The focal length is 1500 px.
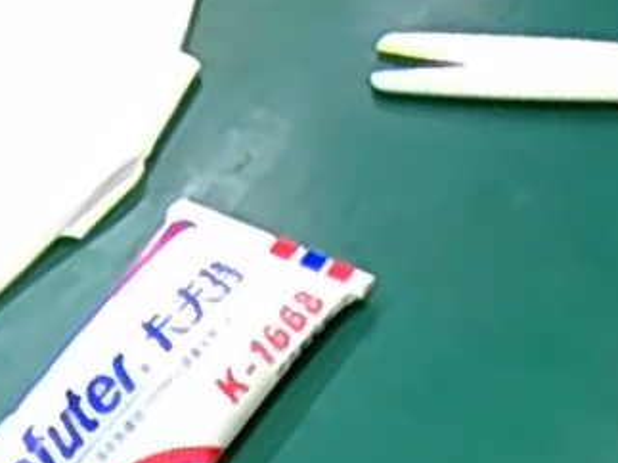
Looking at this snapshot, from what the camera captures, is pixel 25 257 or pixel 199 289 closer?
pixel 199 289

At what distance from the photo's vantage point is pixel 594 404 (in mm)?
315

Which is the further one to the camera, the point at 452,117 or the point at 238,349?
the point at 452,117

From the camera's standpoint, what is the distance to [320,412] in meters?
0.32

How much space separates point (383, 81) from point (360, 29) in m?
0.02

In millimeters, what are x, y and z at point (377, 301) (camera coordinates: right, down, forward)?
(16, 16, 340)

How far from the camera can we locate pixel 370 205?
36.1cm

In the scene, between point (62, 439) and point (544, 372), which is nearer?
point (62, 439)

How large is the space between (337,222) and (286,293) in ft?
0.13

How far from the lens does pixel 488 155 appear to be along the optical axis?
372 millimetres

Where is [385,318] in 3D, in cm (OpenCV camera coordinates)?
(1.7, 2.0, 33.7)

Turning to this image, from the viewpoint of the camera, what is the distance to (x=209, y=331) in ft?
1.01

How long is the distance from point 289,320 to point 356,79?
3.74 inches

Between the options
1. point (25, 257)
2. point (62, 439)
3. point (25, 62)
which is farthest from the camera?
point (25, 62)

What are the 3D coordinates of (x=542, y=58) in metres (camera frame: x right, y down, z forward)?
(0.061, -0.046, 0.391)

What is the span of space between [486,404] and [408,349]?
0.02 metres

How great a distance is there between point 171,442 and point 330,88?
0.415ft

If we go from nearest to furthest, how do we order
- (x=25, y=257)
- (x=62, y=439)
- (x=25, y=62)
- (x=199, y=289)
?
(x=62, y=439)
(x=199, y=289)
(x=25, y=257)
(x=25, y=62)

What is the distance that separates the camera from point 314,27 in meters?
0.41

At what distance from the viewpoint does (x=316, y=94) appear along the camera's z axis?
0.39 meters

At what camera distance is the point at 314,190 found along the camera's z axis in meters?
0.36

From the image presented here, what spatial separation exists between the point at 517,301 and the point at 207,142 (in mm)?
90

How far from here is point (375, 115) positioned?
383 mm
